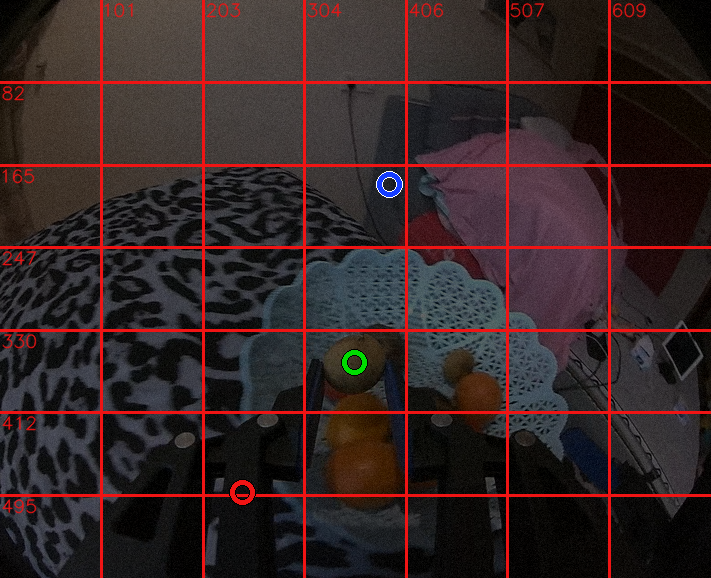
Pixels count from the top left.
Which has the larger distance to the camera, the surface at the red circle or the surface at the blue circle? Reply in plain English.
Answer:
Between the surface at the blue circle and the surface at the red circle, the one that lies farther from the camera is the surface at the blue circle.
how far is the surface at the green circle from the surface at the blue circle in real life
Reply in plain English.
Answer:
The surface at the blue circle and the surface at the green circle are 1.287 m apart.
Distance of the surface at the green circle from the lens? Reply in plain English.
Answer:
The depth of the surface at the green circle is 0.112 m.
